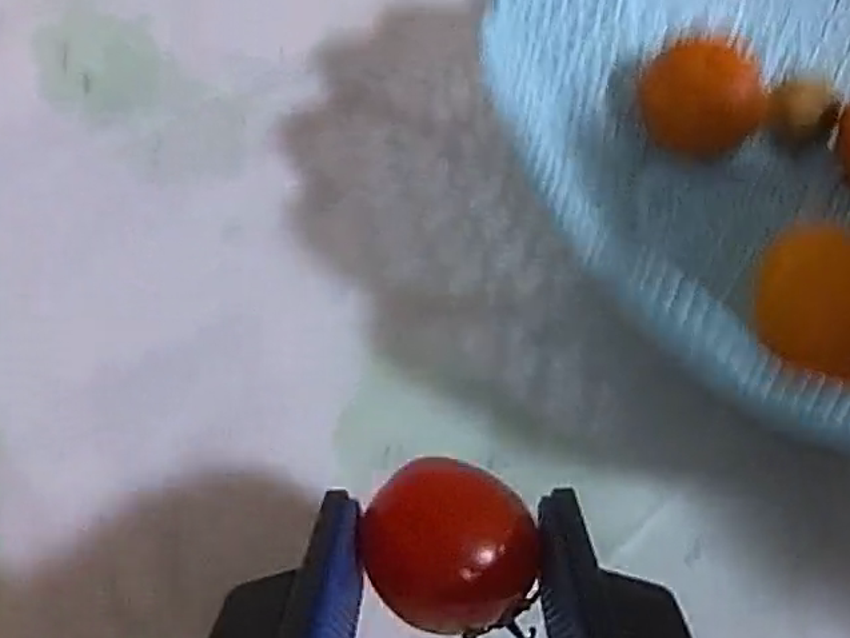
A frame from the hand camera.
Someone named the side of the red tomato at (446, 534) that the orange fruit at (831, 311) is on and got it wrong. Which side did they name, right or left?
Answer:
Left.
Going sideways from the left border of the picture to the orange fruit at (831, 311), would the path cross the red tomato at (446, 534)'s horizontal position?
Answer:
Yes.
